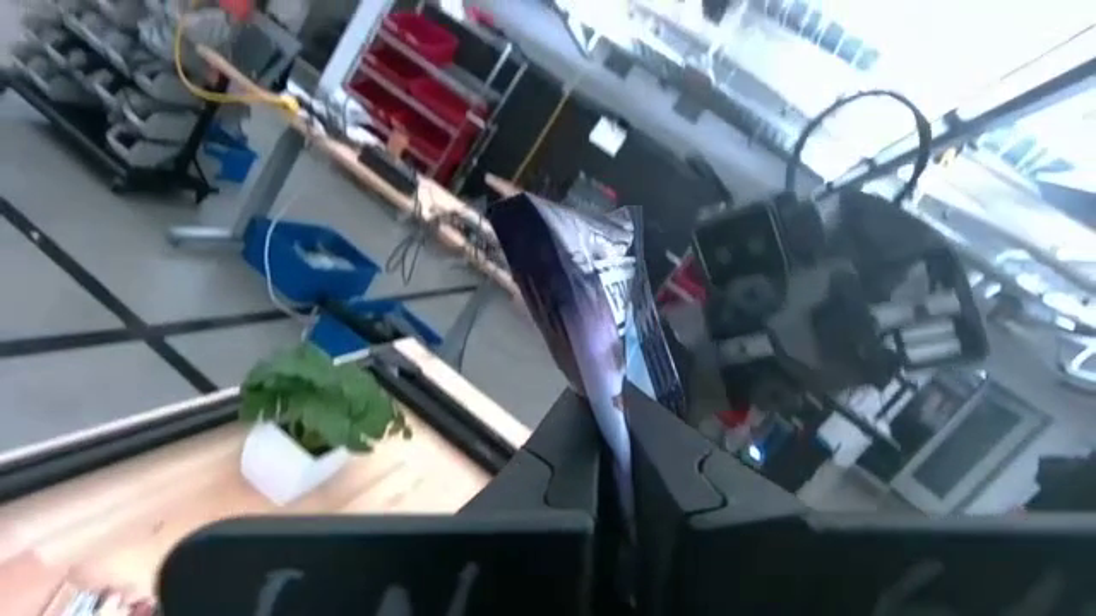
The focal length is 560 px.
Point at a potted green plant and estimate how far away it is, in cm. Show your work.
Pixel: (321, 411)
Endpoints: (244, 448), (373, 378)
Size in pixels = √((373 - 244)² + (448 - 378)²) = 147 px
Real size ≈ 12.4 cm
Distance = focal length × real size / size in pixels = 560 × 12.4 / 147 = 47.2 cm
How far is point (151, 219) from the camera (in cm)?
248.0
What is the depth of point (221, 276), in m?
2.43
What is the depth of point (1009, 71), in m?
2.17
